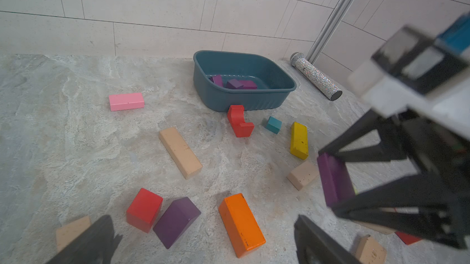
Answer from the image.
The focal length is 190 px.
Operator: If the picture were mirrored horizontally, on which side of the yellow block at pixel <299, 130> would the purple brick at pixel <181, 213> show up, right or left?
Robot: Right.
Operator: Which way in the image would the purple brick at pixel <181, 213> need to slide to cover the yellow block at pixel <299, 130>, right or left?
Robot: Right.
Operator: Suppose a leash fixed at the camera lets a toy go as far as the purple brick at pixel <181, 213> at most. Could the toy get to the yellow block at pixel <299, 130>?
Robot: No.
